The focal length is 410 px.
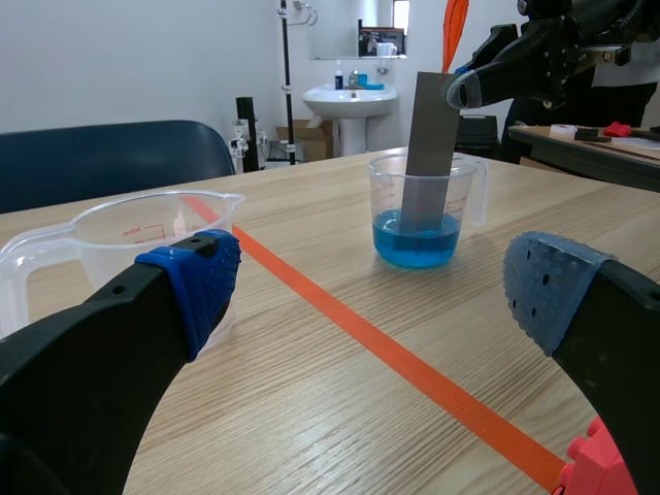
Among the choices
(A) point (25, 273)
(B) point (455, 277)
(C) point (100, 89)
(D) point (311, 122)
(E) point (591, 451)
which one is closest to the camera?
(E) point (591, 451)

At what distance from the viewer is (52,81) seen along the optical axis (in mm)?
1778

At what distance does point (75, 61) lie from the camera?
1.798 meters

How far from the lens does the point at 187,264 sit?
9.7 cm

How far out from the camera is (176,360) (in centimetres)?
9.9

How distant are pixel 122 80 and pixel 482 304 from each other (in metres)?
2.154

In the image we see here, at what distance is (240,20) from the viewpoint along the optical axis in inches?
84.87

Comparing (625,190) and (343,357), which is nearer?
(343,357)

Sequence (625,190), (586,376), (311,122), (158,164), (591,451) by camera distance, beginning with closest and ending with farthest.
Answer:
(586,376), (591,451), (625,190), (158,164), (311,122)

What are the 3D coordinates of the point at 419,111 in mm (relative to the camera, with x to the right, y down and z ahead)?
(69, -115, 325)

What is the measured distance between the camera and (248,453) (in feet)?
0.622

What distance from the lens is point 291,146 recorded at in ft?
6.400

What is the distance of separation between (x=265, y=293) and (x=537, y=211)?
14.38 inches

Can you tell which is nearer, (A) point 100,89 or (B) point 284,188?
(B) point 284,188

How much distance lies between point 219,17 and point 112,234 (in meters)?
2.240

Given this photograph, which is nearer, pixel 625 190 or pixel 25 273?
pixel 25 273

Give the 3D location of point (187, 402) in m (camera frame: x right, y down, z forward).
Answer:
(-0.079, 0.080, 0.218)

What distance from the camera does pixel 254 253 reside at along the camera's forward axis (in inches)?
15.44

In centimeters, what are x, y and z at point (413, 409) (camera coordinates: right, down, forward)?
(4.2, 8.2, 21.4)

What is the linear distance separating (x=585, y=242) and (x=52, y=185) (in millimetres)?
740

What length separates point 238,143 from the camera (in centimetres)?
193.3

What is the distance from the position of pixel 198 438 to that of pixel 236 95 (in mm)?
2357

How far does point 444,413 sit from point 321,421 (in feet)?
0.213
